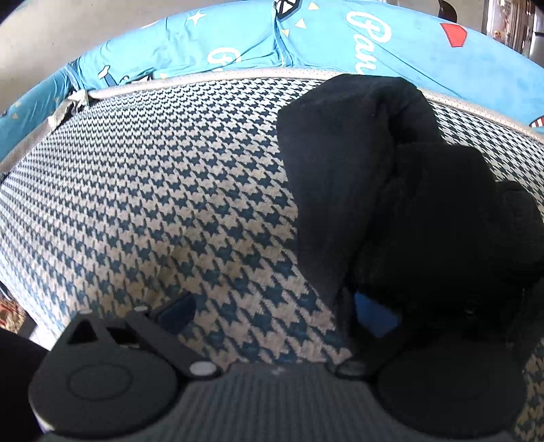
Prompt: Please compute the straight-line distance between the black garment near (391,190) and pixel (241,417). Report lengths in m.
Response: 0.131 m

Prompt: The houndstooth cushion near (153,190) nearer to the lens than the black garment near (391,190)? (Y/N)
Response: N

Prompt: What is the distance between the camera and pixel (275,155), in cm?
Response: 27.9 cm

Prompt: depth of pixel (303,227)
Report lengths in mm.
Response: 167 mm

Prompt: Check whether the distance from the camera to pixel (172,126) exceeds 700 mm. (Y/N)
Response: N

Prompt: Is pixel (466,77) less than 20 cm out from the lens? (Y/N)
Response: N

